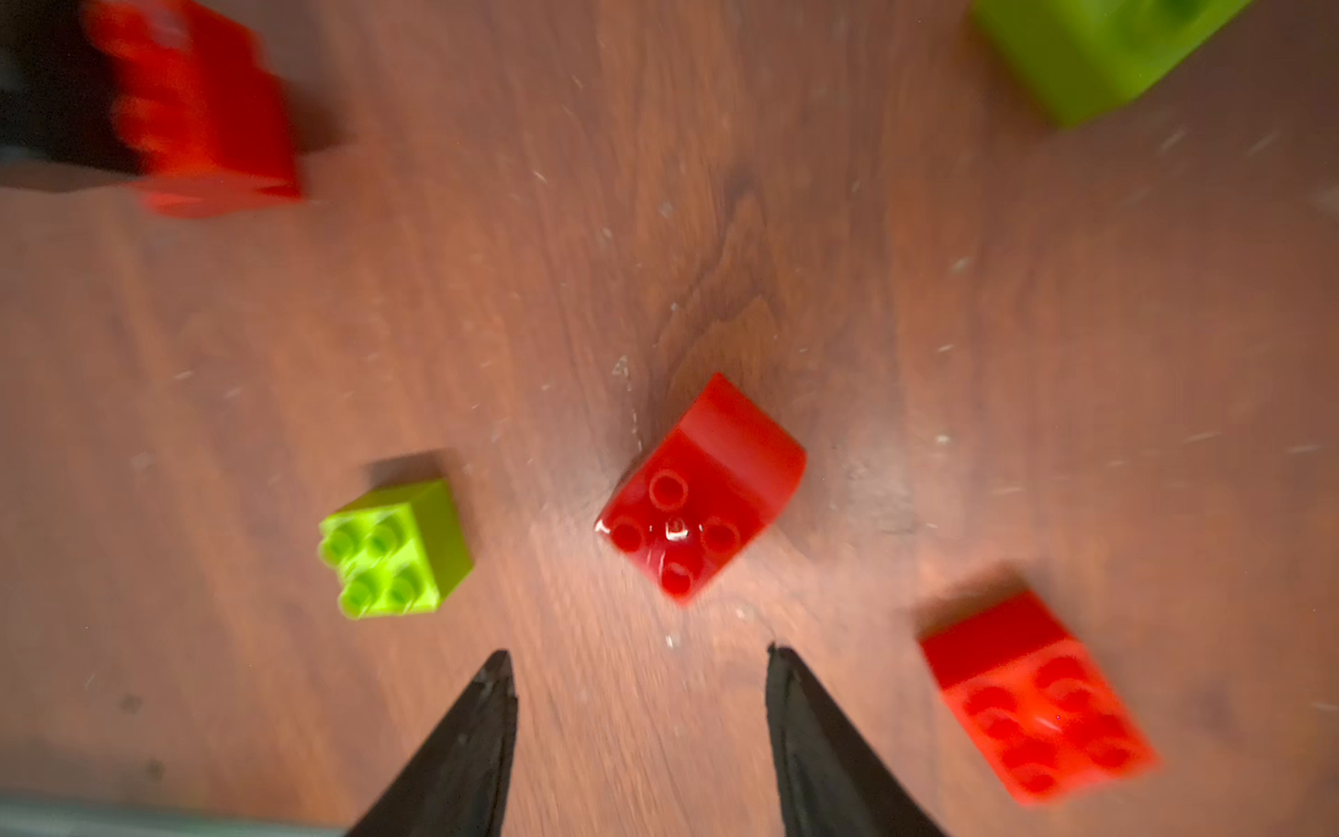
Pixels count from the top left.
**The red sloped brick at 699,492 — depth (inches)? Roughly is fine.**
4 in

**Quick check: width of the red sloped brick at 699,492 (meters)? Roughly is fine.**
0.03 m

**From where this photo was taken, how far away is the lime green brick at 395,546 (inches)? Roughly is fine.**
5 in

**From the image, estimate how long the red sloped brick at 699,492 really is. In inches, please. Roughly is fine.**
2 in

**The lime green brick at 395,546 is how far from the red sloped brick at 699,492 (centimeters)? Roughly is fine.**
9 cm

